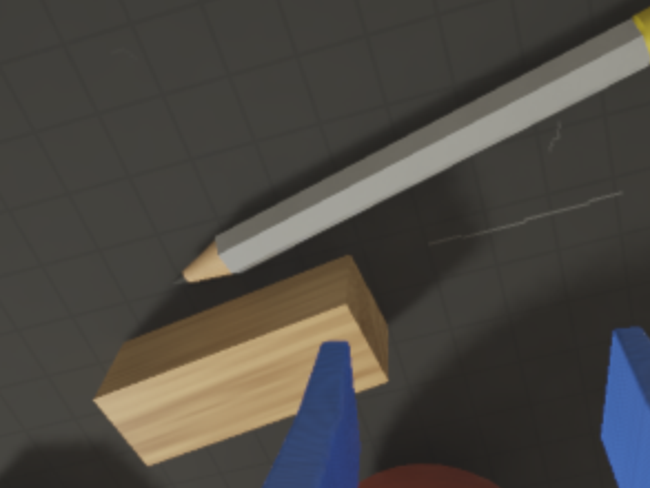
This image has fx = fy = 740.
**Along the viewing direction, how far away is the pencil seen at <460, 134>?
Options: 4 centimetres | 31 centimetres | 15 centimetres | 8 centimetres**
15 centimetres

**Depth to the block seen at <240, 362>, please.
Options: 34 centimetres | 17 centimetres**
17 centimetres

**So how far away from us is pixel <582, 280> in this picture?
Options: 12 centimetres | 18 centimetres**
18 centimetres

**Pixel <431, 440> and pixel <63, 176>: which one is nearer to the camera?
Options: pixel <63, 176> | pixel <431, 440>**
pixel <63, 176>

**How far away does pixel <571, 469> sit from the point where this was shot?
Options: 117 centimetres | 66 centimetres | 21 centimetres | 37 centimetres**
21 centimetres

